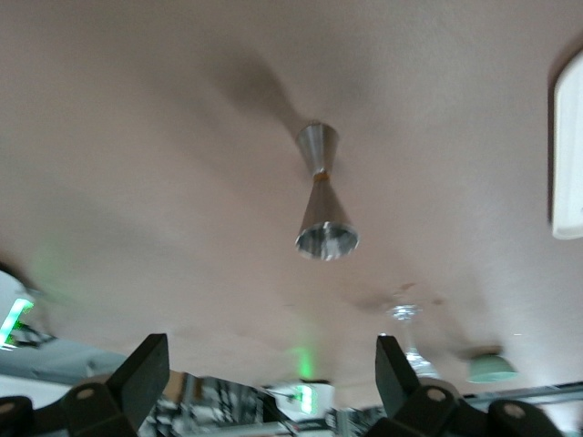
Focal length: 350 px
jaw alignment to the metal jigger located at [329, 237]	0.038 meters right; 0.040 meters up
forward gap from the fingertips along the tool axis to the metal jigger located at [329, 237]	0.119 meters
